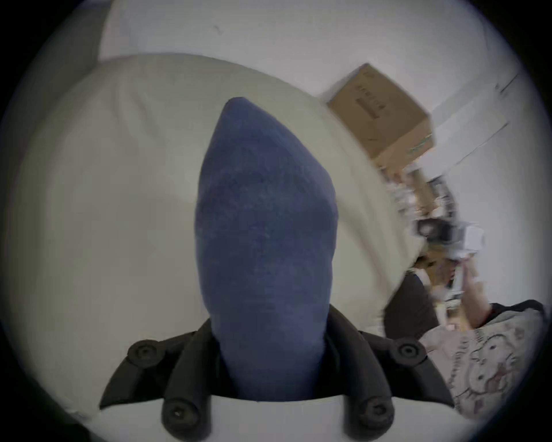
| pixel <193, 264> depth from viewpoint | 18.1 cm |
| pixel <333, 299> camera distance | 26.3 cm |
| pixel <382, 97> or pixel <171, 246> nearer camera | Pixel <171, 246> |
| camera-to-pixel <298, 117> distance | 53.5 cm |
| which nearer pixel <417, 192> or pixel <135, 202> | Pixel <135, 202> |
